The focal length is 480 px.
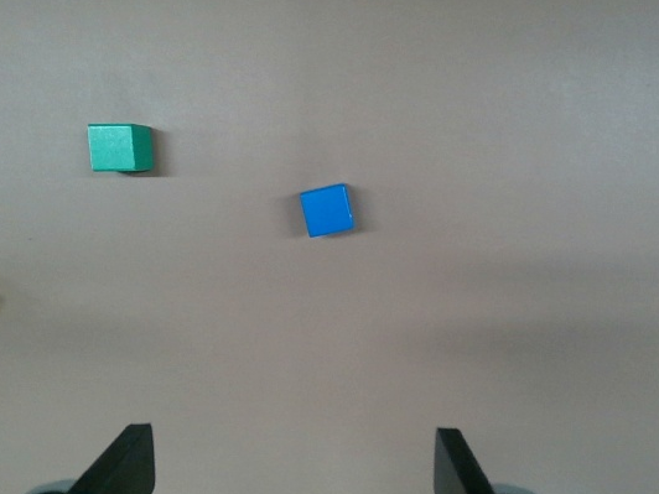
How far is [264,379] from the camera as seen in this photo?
0.605m

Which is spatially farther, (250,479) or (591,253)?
(250,479)

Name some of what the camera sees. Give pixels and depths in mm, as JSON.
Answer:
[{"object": "green block", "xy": [120, 149], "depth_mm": 508}, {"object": "blue block", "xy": [326, 208], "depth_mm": 517}]

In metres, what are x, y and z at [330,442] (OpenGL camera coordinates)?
(0.001, -0.257, -0.618)

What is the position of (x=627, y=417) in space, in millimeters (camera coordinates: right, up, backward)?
(382, -219, -600)

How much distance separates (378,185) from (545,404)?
352 mm

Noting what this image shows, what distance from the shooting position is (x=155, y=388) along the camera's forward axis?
2.009ft

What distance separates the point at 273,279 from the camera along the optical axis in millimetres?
583

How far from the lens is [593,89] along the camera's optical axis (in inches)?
21.06

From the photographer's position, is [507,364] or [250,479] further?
[250,479]

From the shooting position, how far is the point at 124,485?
0.127 meters

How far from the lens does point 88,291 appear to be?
1.944ft

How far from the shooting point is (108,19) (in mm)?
538

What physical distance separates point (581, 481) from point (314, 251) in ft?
1.534

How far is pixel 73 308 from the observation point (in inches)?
23.52

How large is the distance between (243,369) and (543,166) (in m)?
0.436

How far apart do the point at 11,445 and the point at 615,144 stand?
2.791 feet
